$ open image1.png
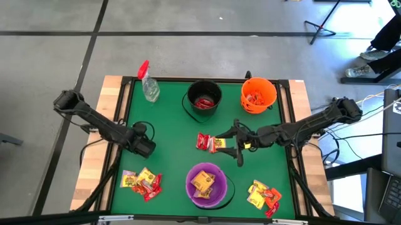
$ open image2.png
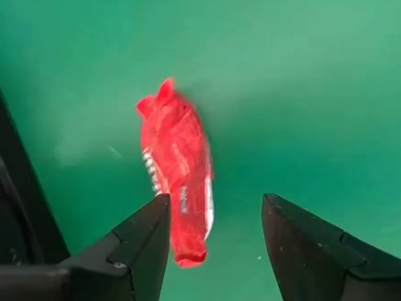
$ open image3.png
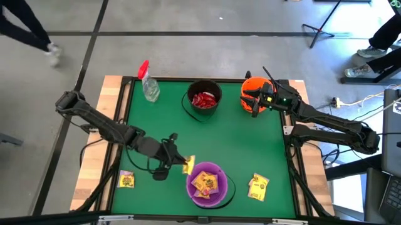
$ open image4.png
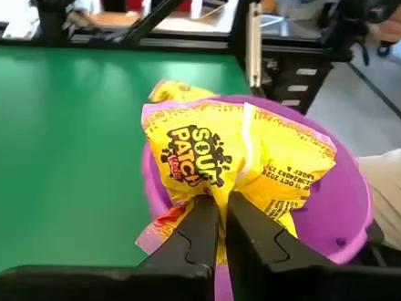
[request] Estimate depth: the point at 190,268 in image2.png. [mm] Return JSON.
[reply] {"result_mm": 152}
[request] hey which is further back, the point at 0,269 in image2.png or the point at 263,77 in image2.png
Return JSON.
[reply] {"result": "point at 263,77 in image2.png"}
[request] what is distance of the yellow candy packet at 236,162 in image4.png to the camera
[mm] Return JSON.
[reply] {"result_mm": 103}
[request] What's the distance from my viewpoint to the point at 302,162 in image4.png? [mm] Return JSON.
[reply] {"result_mm": 117}
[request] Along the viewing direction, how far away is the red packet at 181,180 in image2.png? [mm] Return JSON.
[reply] {"result_mm": 126}
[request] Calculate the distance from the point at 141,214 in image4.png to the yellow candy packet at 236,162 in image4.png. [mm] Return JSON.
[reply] {"result_mm": 251}
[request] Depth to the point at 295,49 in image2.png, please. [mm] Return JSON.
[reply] {"result_mm": 135}
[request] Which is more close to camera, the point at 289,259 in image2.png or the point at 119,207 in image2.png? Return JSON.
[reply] {"result": "point at 289,259 in image2.png"}
